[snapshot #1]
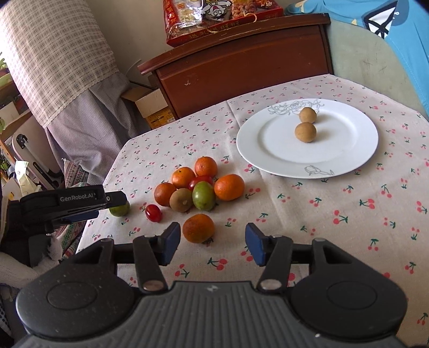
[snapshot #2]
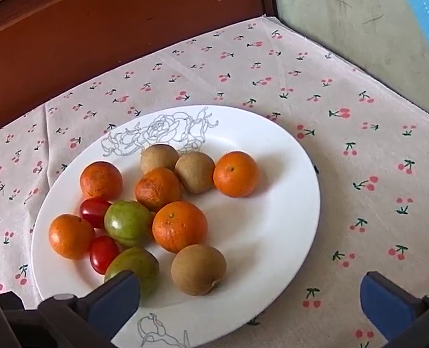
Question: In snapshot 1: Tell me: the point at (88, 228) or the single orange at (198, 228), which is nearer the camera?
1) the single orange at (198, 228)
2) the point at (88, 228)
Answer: 1)

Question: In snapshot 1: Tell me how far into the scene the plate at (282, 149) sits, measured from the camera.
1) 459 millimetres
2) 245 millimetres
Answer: 2)

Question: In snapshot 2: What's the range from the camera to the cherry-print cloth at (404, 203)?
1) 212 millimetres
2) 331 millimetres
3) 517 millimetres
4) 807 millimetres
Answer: 1)

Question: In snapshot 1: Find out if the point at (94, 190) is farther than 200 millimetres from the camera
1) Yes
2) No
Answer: 2)

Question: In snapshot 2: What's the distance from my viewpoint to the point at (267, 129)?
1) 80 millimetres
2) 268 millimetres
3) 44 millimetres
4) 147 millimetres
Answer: 2)

